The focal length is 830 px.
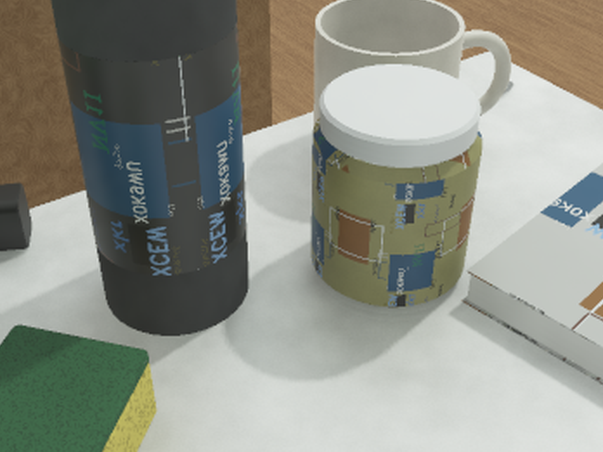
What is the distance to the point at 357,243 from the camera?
0.400 m

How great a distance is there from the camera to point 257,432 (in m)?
0.365

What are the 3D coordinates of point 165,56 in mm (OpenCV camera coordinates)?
(-53, -66, 318)

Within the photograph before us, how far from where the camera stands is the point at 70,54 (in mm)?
328

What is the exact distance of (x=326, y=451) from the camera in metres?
0.358

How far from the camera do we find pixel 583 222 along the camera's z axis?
449 millimetres

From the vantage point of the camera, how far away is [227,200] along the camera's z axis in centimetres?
37.9

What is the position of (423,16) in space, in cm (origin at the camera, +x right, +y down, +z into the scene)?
(7.6, -13.2, 51.9)

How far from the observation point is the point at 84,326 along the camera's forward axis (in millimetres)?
415

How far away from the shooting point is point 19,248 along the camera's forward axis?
1.500 feet

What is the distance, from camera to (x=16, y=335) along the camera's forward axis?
35.6cm

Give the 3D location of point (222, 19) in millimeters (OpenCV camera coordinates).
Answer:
(-32, -83, 328)
